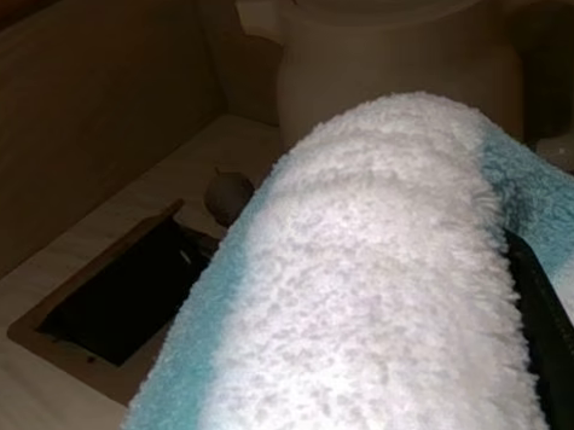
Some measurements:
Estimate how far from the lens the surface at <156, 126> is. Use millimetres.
655
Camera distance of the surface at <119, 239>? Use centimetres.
53.8
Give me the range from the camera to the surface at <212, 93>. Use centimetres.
69.5
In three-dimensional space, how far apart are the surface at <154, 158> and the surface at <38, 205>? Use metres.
0.111
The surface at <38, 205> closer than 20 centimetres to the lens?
no
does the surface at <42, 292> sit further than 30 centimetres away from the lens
yes
